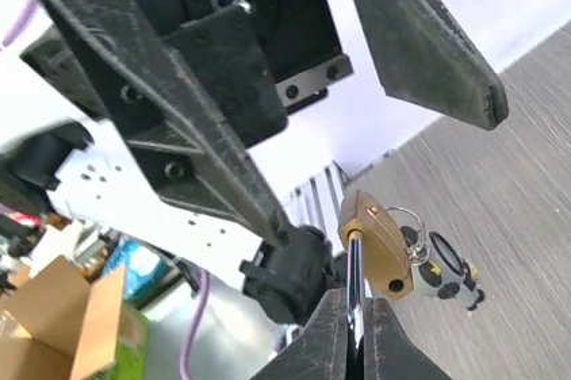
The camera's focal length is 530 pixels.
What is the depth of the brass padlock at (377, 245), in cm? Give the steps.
True span ≈ 3.7 cm
Edges: (345, 197), (408, 292)
Span in pixels = sqrt((408 - 345)^2 + (292 - 197)^2) = 114 px
Depth = focal length * true span / span in pixels = 530 * 3.7 / 114 = 17.2 cm
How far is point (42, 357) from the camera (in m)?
0.85
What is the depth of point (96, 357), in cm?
69.1
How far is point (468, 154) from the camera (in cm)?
65.0
